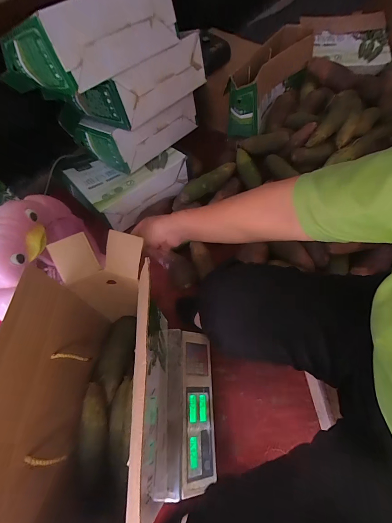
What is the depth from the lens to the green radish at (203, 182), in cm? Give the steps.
Opposite edges: (178, 197), (235, 168)
Physical span parallel to the image plane ~ 20.8 cm
Span in pixels = sqrt((235 - 178)**2 + (197 - 168)**2) = 64 px
Focal length ~ 260 px
Depth = focal length * physical span / span in pixels = 260 * 20.8 / 64 = 84.5 cm
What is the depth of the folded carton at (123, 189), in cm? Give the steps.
Opposite edges: (69, 189), (187, 170)
Physical span parallel to the image plane ~ 41.9 cm
Span in pixels = sqrt((187 - 69)**2 + (189 - 170)**2) = 120 px
Depth = focal length * physical span / span in pixels = 260 * 41.9 / 120 = 90.8 cm
